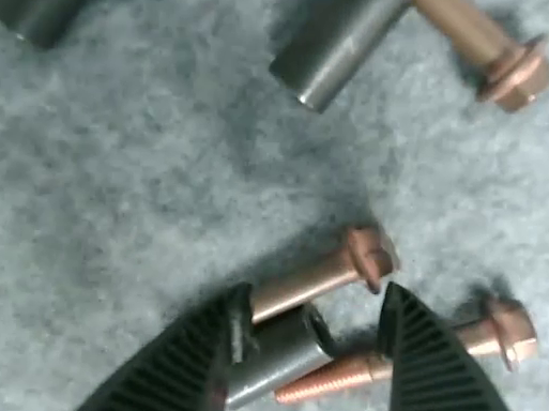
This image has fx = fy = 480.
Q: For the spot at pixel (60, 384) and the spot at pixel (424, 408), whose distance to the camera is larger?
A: The spot at pixel (60, 384) sits farther back.
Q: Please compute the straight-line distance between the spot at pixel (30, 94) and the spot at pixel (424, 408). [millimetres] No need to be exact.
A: Somewhere around 122 mm.
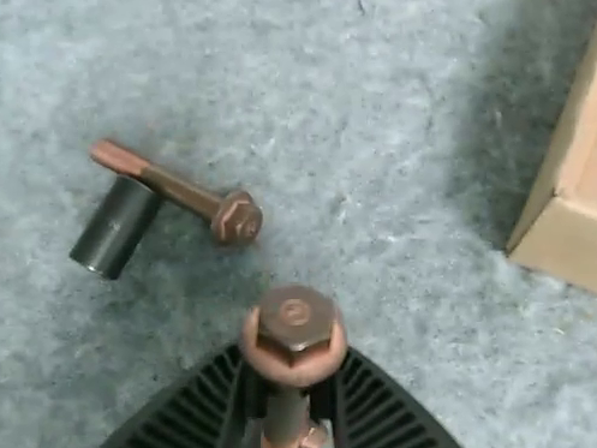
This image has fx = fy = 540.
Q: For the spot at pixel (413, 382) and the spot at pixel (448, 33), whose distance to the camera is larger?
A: The spot at pixel (448, 33) sits farther back.
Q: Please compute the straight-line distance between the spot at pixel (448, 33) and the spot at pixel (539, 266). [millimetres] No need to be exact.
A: Somewhere around 96 mm.
